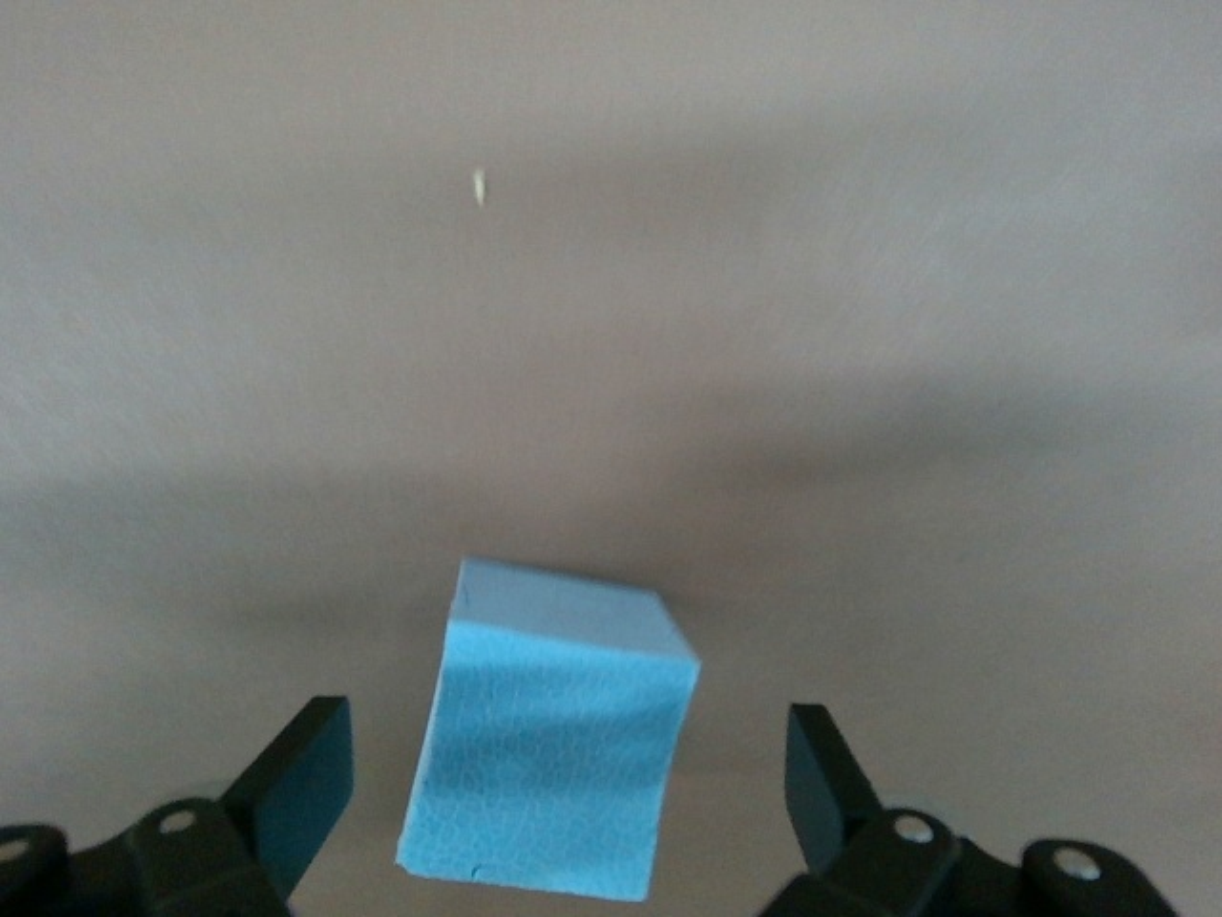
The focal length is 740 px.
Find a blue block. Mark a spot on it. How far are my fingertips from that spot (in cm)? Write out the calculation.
Where the fingertips would meet: at (570, 746), depth ≈ 16.4 cm
Blue block: at (566, 682), depth ≈ 16.1 cm
Forward = object depth − fingertip depth = 16.1 − 16.4 = -0.3 cm
Right of the fingertips ≈ -0.1 cm
Down from the fingertips ≈ -1.5 cm
Distance = √(forward² + right² + down²) = √((-0.3)² + (-0.1)² + (-1.5)²) = 1.5 cm
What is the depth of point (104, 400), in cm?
19.4
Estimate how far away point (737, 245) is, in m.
0.22
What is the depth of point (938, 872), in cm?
9.6
